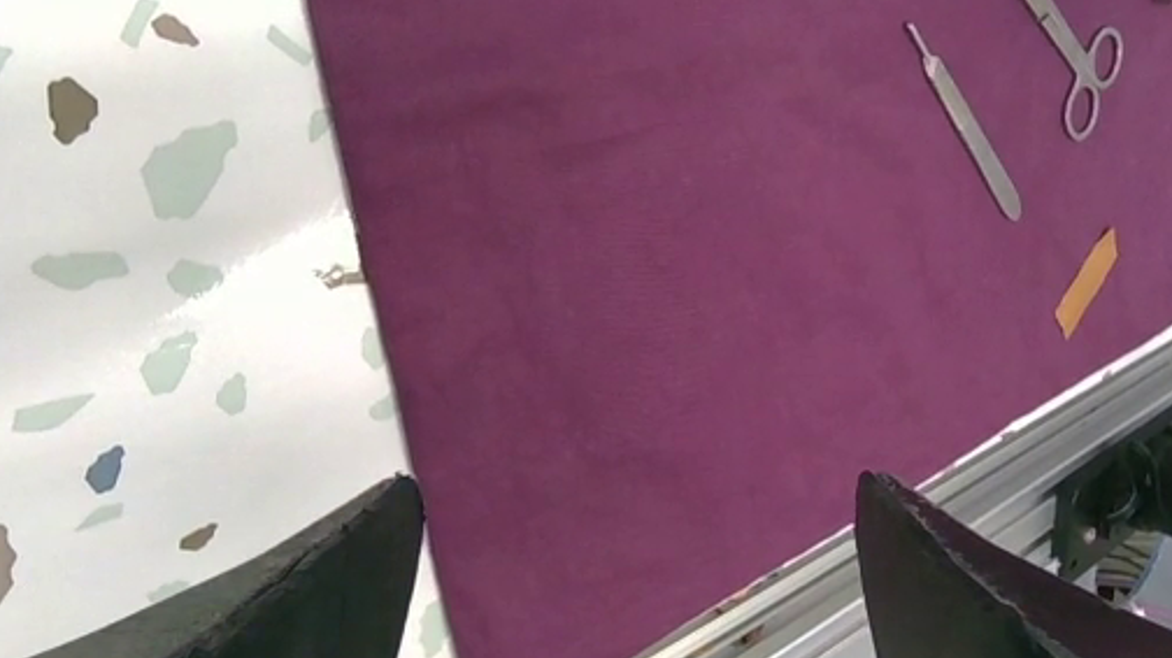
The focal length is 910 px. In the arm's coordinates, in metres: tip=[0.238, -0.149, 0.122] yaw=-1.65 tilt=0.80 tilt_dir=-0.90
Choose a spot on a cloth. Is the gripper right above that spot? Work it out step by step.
Cloth: pixel (698, 268)
Where the gripper would land: (389, 316)
Error right in the picture ≈ 0.102 m
Error up in the picture ≈ -0.004 m
Picture right, in the arm's axes = (cos(yaw), sin(yaw)) = (cos(-1.65), sin(-1.65)) = (-0.079, -0.997)
Picture up, in the arm's axes = (-sin(yaw), cos(yaw)) = (0.997, -0.079)
Move = error right · picture right + error up · picture up = 0.102 · (-0.079, -0.997) + (-0.004) · (0.997, -0.079) = (-0.012, -0.101) m
Target = tip + move = (0.238, -0.149) + (-0.012, -0.101) = (0.226, -0.250) m
Length of the move = √((-0.012)² + (-0.101)²) = 0.102 m
Lined up (within 0.02 m)? 0.102 ≥ 0.02, so no
